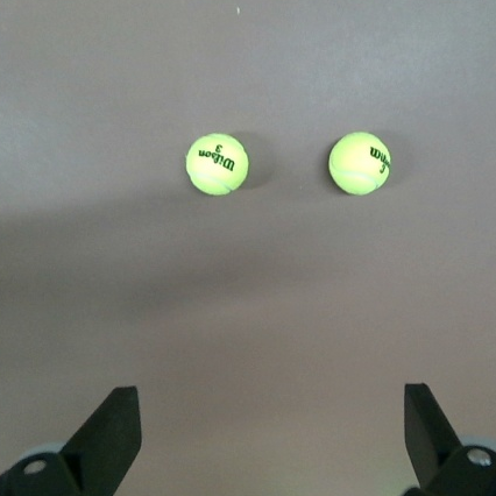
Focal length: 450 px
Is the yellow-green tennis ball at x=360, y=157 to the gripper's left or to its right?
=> Right, judging by the image.
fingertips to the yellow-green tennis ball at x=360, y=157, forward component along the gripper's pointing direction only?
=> Close to 32.6 centimetres.
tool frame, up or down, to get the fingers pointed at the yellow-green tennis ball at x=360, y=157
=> Move the gripper up.
